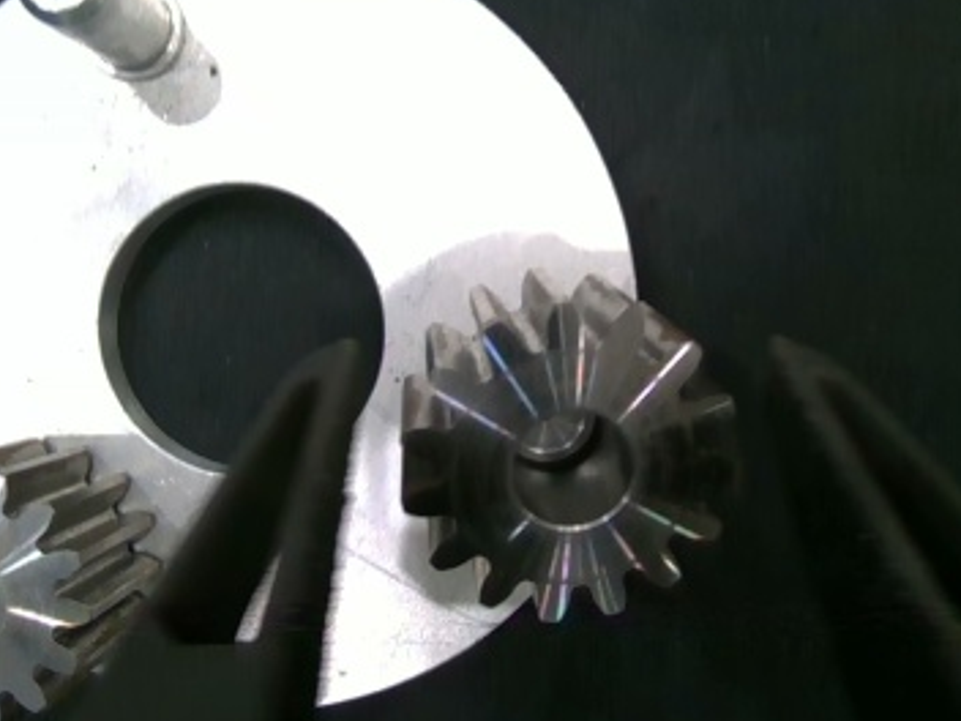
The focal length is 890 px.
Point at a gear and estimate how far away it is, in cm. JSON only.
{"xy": [569, 449], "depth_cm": 11.0}
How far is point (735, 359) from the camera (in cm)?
15.8
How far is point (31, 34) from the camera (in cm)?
15.2
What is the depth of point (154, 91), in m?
0.152
